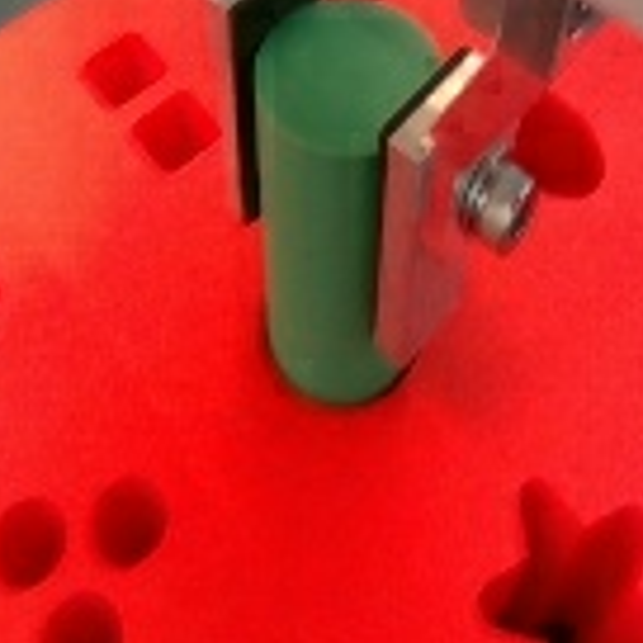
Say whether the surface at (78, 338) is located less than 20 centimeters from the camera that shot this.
Yes
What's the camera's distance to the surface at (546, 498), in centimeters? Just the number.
14.9
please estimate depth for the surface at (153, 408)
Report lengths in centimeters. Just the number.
15.4
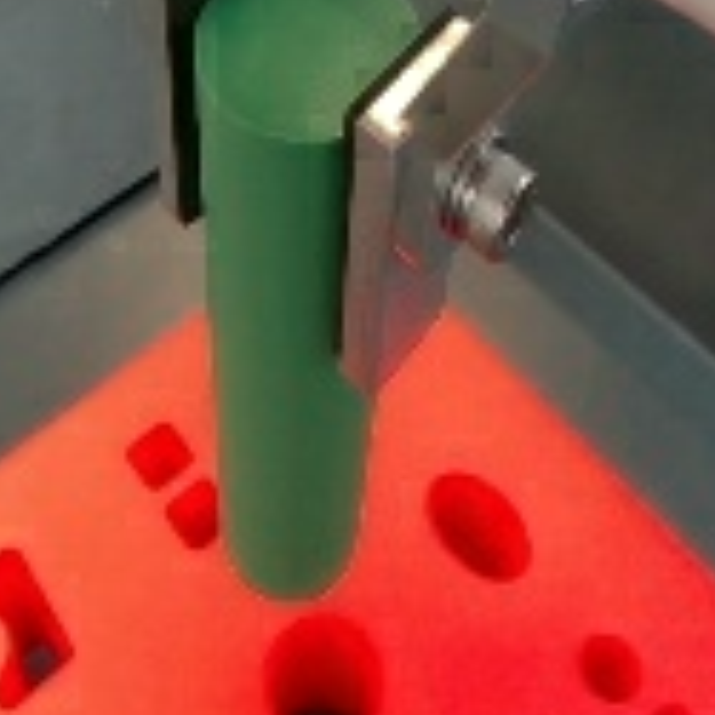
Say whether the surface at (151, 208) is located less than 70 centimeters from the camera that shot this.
Yes
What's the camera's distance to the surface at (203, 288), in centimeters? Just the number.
42.8
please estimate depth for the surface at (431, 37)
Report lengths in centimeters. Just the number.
11.7
